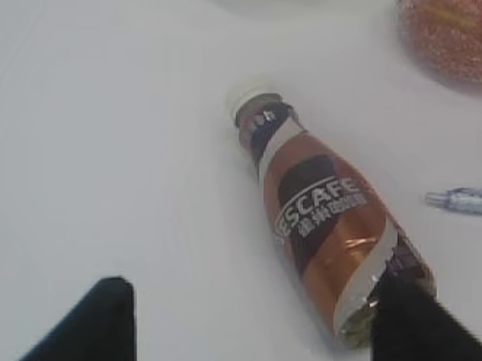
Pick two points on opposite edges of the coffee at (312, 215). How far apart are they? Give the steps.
Real size ~ 5.4 cm
Edges: (277, 240), (364, 179)
Apparent size = sqrt((364 - 277)**2 + (240 - 179)**2) = 106 px
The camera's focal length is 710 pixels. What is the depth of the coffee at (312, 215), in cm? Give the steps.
Distance from the camera = focal length * real size / apparent size = 710 * 5.4 / 106 = 36.2 cm
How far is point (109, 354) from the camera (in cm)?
10.0
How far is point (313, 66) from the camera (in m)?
0.490
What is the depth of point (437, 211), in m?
0.418
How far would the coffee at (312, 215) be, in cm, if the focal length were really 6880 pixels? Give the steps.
Distance from the camera = focal length * real size / apparent size = 6880 * 5.4 / 106 = 350.5 cm
